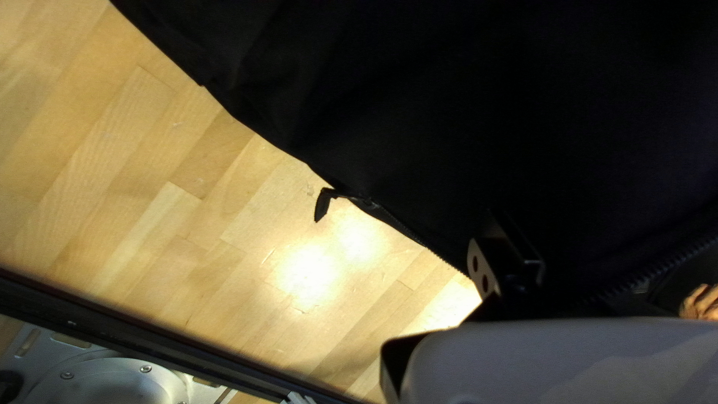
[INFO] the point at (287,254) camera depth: 34.6 centimeters.
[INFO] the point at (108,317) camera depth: 31.2 centimeters.
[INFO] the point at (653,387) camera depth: 6.7 centimeters.
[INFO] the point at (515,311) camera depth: 10.4 centimeters.
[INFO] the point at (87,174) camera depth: 26.9 centimeters.
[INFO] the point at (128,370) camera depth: 32.9 centimeters.
